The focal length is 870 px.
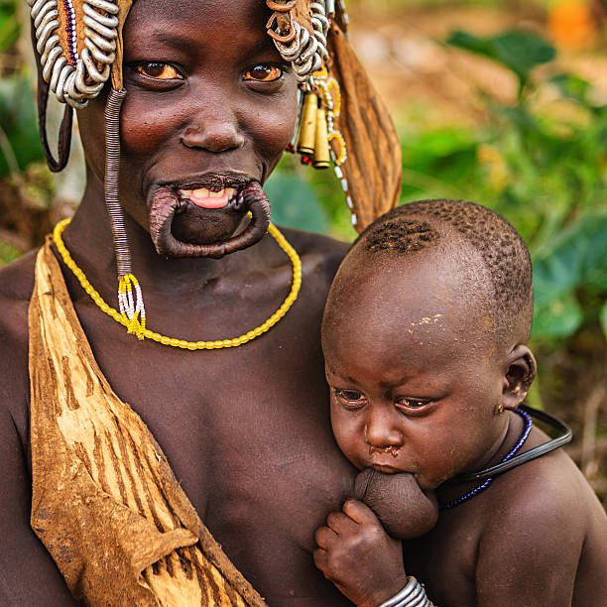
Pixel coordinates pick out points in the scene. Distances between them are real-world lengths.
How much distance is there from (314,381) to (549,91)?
6455 mm

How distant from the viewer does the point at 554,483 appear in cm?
171

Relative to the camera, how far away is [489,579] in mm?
1672

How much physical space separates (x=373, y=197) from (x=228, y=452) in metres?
0.82

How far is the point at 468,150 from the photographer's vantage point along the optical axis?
435cm

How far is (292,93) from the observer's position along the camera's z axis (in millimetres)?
1644

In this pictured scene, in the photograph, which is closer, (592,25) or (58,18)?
(58,18)

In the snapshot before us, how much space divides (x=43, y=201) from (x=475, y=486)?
200cm

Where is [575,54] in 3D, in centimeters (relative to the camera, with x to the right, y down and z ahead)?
(240, -220, 764)

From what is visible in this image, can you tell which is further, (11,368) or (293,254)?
(293,254)

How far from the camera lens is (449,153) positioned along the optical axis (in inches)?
174

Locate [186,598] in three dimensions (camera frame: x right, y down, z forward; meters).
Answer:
(-0.20, 0.51, 1.50)

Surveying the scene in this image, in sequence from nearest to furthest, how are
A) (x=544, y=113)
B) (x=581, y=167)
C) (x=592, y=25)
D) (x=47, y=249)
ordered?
(x=47, y=249) < (x=581, y=167) < (x=544, y=113) < (x=592, y=25)

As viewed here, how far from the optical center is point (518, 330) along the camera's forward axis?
170 cm

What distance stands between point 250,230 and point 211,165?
0.49ft

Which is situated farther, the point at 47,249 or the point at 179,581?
the point at 47,249

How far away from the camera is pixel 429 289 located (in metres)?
1.60

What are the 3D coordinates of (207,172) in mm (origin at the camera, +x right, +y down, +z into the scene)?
(-168, -230, 1520)

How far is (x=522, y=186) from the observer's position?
152 inches

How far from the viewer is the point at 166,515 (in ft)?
5.01

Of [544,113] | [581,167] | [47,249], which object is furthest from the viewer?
[544,113]

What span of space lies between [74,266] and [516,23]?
31.3 ft

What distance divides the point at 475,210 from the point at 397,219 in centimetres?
16
